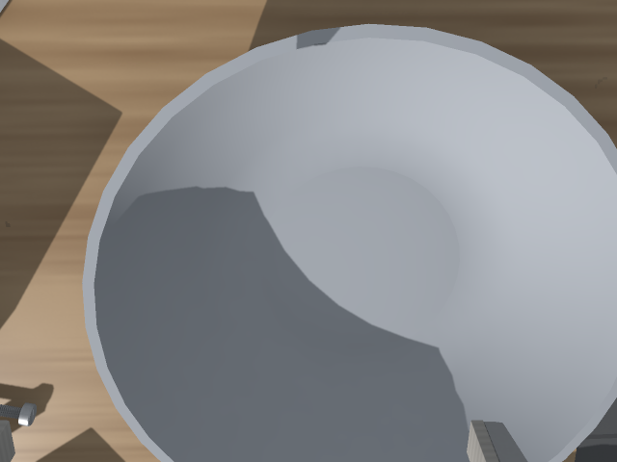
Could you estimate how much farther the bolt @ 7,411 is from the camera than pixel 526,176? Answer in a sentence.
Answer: Subtracting the depth of pixel 526,176 from that of the bolt @ 7,411 gives 42 mm.
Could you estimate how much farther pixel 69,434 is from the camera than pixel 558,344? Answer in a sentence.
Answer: Subtracting the depth of pixel 558,344 from that of pixel 69,434 gives 40 mm.
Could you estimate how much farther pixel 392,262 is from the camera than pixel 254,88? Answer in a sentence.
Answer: Subtracting the depth of pixel 254,88 from that of pixel 392,262 gives 44 mm.
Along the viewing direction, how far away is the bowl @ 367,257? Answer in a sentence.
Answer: Measured from the camera, the bowl @ 367,257 is 208 mm away.
